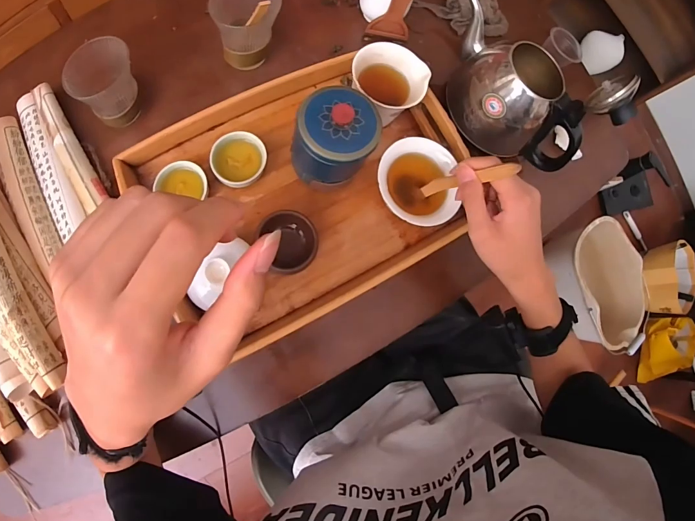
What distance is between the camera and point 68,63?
297 mm

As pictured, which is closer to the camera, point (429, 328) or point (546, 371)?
point (546, 371)

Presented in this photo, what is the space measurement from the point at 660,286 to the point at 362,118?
47.25 inches

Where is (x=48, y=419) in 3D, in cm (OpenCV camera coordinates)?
(-33.9, 18.5, 32.9)

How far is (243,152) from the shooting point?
0.404 meters

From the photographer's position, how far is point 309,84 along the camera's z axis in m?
0.417

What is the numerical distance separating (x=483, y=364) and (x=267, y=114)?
1.423 ft

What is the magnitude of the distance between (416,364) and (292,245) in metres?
0.232

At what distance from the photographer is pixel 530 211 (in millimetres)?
317

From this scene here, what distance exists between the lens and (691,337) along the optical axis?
1.149m

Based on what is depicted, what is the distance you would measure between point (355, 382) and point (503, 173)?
0.355 meters

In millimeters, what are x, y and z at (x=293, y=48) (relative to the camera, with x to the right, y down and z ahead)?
(-69, -274, 457)

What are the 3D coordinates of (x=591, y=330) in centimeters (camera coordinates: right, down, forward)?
(66.9, 19.4, 92.8)

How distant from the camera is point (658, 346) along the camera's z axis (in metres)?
1.111

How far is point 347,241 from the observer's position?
0.434 metres

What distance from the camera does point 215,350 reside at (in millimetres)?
157

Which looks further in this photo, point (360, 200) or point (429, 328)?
point (429, 328)

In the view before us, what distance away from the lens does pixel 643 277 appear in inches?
37.79

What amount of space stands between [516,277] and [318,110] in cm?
23.1

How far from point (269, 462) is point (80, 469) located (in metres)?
0.284
